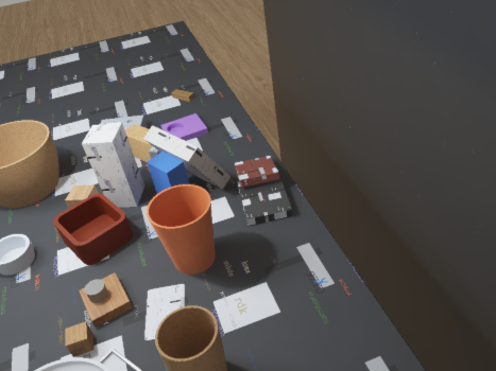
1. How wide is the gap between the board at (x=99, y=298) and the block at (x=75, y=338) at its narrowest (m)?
0.008
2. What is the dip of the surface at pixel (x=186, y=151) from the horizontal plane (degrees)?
29
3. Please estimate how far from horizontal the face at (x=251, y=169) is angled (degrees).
16
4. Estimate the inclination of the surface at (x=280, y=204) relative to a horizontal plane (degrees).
0
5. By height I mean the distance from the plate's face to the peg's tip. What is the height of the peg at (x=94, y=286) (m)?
0.019
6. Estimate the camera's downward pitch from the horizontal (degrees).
39
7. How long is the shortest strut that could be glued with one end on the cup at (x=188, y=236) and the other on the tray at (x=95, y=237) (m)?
0.086
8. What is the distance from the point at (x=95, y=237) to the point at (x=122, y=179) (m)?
0.121
